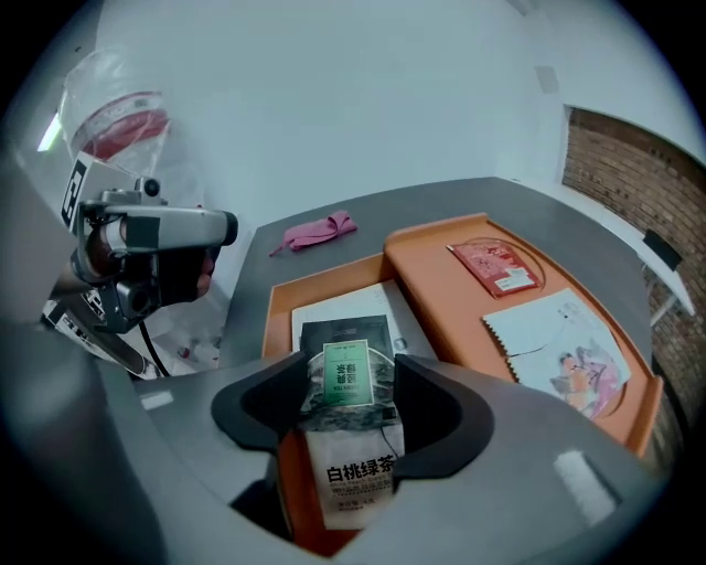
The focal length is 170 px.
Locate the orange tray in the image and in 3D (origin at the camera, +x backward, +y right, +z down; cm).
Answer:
[441,292], at (-10.3, 6.0, 1.1)

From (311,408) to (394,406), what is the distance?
6.1 centimetres

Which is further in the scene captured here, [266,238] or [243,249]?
[266,238]

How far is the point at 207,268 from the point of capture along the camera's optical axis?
0.128 metres

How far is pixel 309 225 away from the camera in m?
0.359

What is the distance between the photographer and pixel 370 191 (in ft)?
1.819

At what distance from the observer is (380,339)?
5.42 inches

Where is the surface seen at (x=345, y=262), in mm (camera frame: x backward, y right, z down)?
(-272, -11, -23)

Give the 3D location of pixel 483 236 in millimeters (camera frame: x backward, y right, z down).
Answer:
(-141, 133, -40)

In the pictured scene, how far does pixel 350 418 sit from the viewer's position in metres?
0.096

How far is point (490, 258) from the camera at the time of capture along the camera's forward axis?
0.381ft

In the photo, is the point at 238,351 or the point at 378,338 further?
the point at 238,351

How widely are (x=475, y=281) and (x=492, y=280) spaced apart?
0.042 ft

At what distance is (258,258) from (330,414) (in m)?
0.341

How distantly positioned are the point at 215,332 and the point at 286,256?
18.9 cm

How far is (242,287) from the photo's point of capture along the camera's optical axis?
0.903 ft

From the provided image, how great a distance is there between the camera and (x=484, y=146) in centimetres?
53.8

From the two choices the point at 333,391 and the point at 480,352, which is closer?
the point at 480,352
